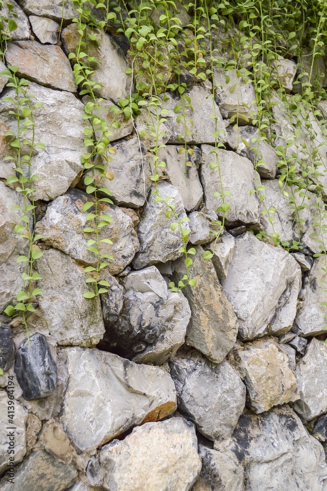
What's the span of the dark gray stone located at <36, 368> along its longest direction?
0.7 feet

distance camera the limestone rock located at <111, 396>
5.8 feet

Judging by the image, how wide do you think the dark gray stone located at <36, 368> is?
0.5 feet

